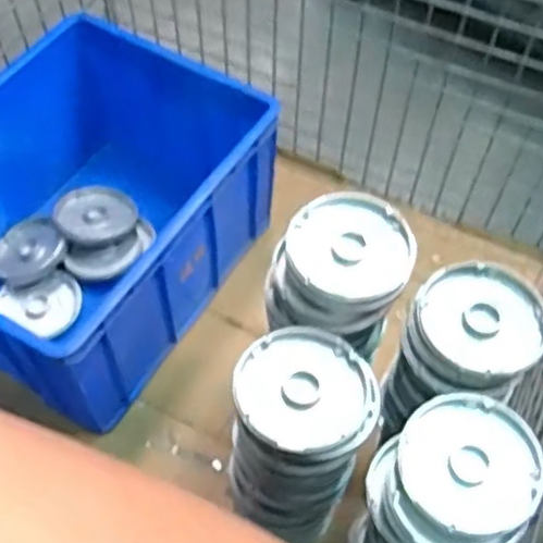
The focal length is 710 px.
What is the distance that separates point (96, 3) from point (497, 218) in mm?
833

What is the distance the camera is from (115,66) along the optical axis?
1.202 meters

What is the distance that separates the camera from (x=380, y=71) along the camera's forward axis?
1182 mm

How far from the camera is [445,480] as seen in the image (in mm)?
692

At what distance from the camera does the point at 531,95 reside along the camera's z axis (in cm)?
106.3

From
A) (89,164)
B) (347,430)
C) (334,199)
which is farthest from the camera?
(89,164)

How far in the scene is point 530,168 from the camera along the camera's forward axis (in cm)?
116.9

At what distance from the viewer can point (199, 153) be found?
1.259m

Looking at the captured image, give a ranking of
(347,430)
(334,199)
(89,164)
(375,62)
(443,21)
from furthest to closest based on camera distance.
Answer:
(89,164) > (375,62) > (443,21) > (334,199) > (347,430)

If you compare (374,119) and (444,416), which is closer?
(444,416)

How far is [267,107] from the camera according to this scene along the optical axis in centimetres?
112.9

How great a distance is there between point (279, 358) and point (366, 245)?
0.527ft

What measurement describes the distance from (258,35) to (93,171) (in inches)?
15.05

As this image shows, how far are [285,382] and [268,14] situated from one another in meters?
0.724

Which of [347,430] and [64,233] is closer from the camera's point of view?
[347,430]

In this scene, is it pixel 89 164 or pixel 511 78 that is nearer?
pixel 511 78

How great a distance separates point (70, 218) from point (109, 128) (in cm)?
17.2

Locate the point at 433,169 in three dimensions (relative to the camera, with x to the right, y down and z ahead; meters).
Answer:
(0.296, -0.186, 1.290)

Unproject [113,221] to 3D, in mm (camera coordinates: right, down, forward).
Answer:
(-277, -87, 1258)

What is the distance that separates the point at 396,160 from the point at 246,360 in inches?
26.89

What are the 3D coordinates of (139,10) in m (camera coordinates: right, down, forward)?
(-0.243, -0.482, 1.330)

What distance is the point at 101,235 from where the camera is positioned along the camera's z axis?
4.093 ft

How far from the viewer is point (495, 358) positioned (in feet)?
2.423
